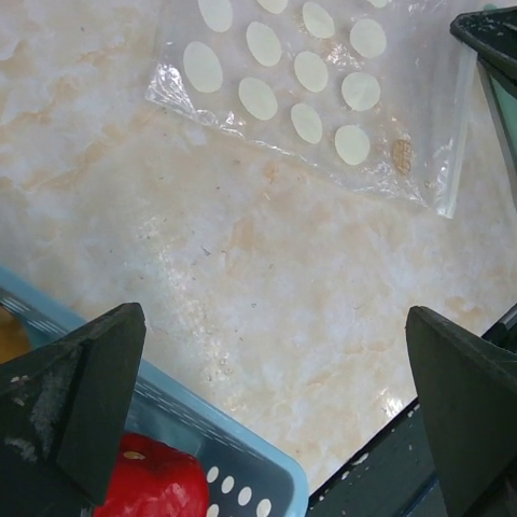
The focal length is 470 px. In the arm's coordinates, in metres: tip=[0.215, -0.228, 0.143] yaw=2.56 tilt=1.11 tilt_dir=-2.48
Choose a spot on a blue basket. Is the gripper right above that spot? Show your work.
Blue basket: pixel (262, 471)
Going straight down, the gripper lands at: (145, 320)
Offset right in the picture ≈ 0.038 m
Offset up in the picture ≈ -0.069 m
Picture right, in the arm's axes = (cos(yaw), sin(yaw)) = (cos(2.56), sin(2.56)) = (-0.836, 0.549)
Picture up, in the arm's axes = (-sin(yaw), cos(yaw)) = (-0.549, -0.836)
Move = offset right × picture right + offset up × picture up = 0.038 × (-0.836, 0.549) + (-0.069) × (-0.549, -0.836) = (0.006, 0.079) m
Target = tip + move = (0.215, -0.228) + (0.006, 0.079) = (0.221, -0.149) m
Length of the move = √(0.006² + 0.079²) = 0.079 m
Lined up (within 0.02 m)? 0.079 ≥ 0.02, so no
